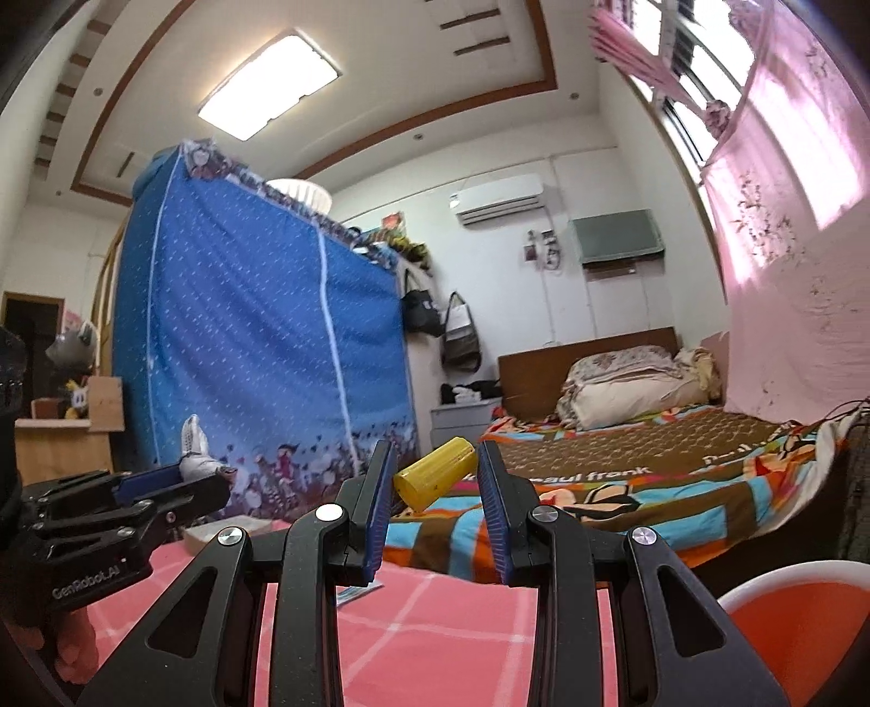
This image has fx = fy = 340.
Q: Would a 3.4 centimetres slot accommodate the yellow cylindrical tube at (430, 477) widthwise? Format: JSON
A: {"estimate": true}
